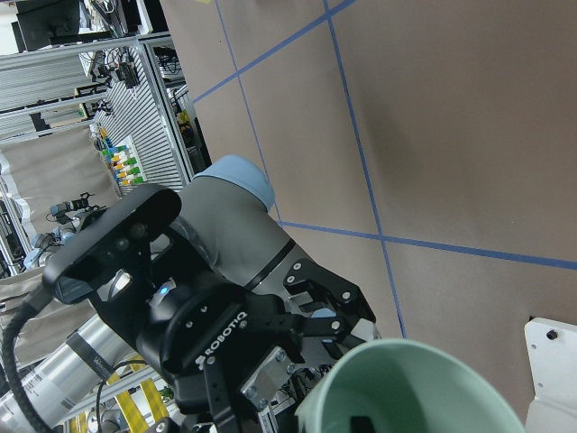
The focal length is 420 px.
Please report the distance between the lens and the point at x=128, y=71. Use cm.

about 204.1 centimetres

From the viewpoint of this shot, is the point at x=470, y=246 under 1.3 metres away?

yes

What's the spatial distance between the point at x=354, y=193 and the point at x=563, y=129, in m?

about 0.401 metres

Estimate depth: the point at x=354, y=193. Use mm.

about 807 millimetres

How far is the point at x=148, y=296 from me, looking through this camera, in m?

about 0.288 metres

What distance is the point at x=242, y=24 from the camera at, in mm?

about 941 millimetres

